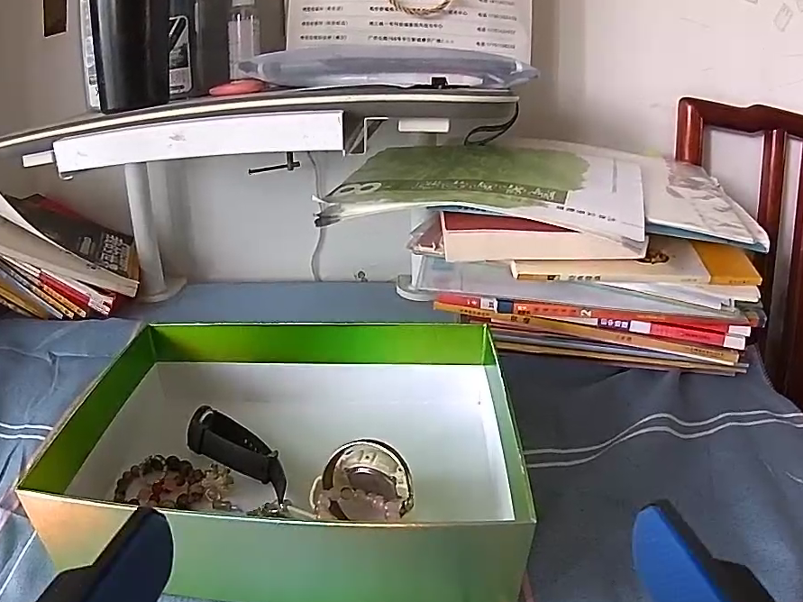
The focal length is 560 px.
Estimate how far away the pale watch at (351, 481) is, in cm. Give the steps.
True size ≈ 6.0 cm
Opposite edges: (314, 481), (412, 481)
Apparent size = 412 - 314 = 98 px
Depth = focal length * true size / apparent size = 560 * 6.0 / 98 = 34.3 cm
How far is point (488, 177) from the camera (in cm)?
44.3
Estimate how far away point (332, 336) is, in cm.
42.4
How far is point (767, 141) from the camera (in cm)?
60.6
